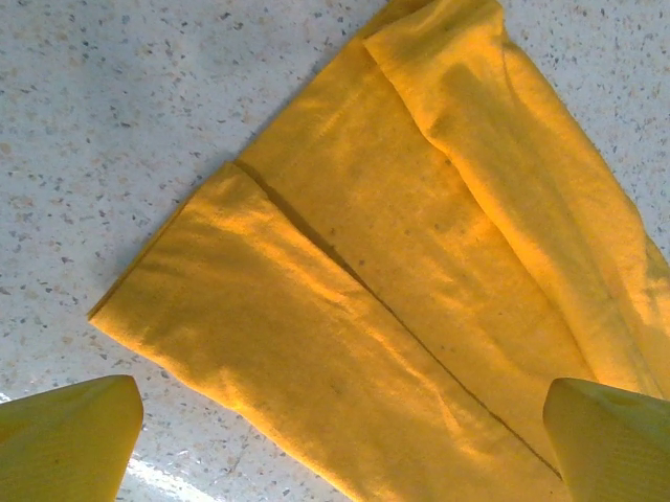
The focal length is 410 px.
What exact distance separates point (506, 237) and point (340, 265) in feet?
0.30

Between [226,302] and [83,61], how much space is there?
0.379 ft

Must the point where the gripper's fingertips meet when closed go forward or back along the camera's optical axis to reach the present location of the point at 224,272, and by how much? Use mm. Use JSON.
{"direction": "forward", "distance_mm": 91}

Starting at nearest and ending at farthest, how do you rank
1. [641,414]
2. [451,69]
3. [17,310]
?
1. [641,414]
2. [17,310]
3. [451,69]

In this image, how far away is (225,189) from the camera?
6.89 inches

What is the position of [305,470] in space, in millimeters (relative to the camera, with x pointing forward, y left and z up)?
(206, 15, -112)

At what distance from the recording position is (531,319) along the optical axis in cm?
23.4

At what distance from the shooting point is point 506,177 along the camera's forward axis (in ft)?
0.68

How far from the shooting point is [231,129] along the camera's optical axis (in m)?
0.18

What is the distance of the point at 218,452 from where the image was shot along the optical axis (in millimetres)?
193

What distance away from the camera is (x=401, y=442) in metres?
0.21

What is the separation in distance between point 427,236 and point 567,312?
93 millimetres

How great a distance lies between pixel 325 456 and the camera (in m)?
0.20

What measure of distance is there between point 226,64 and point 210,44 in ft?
0.03

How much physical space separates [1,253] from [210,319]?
0.282ft

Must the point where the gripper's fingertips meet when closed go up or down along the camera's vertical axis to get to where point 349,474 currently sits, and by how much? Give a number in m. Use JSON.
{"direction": "down", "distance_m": 0.078}

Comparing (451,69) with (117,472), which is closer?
(117,472)

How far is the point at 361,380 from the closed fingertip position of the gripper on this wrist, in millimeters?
117

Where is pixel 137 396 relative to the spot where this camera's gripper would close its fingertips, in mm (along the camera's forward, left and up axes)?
(1, 47, 0)

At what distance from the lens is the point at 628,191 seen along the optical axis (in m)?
0.25

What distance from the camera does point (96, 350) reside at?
0.571 feet

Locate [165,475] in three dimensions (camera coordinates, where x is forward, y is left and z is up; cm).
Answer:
(18.7, 7.8, -10.4)

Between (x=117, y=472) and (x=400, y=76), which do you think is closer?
(x=117, y=472)

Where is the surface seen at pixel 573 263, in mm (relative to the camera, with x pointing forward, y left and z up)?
(223, -131, -7)

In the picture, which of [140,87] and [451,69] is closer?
[140,87]

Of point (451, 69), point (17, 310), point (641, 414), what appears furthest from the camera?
point (451, 69)

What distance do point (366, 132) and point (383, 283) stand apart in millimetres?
75
